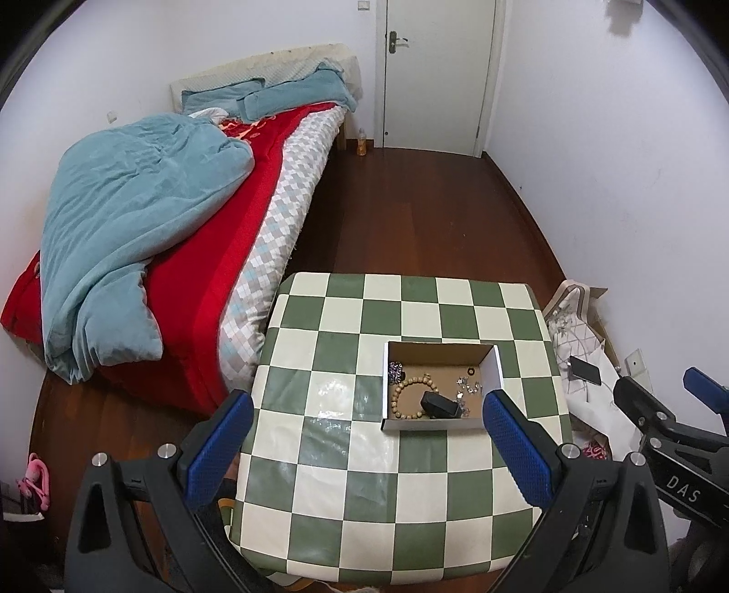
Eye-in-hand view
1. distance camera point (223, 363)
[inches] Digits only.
18.2
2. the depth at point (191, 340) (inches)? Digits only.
17.2
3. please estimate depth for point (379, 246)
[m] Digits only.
1.271
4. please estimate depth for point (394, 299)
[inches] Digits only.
21.2
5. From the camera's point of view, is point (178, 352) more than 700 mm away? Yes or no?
No.
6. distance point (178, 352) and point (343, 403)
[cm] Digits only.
33.5
